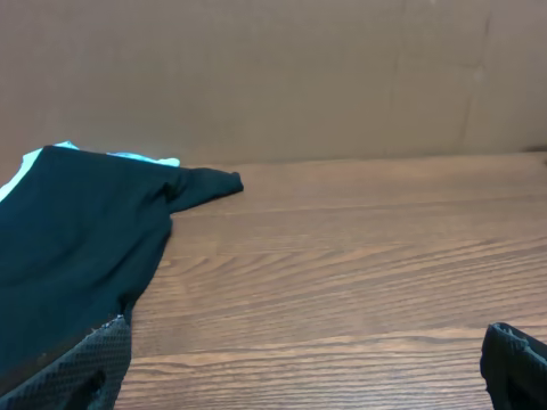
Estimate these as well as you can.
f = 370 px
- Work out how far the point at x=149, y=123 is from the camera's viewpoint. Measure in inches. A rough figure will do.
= 23
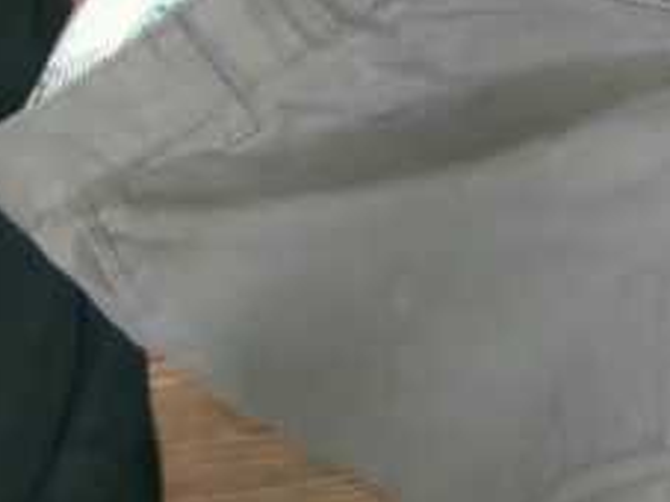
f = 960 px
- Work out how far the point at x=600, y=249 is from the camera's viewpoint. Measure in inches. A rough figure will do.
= 14
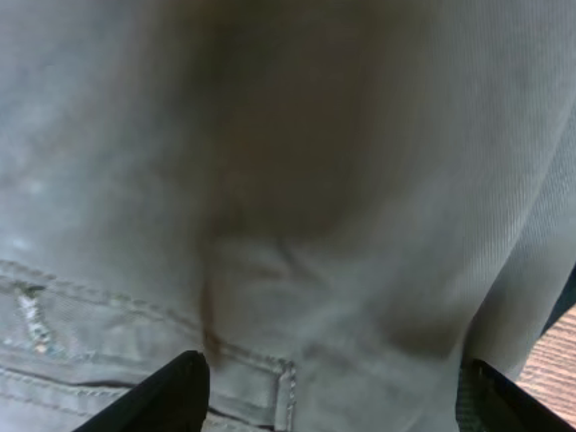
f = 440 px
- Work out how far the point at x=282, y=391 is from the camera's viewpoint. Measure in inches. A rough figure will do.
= 4
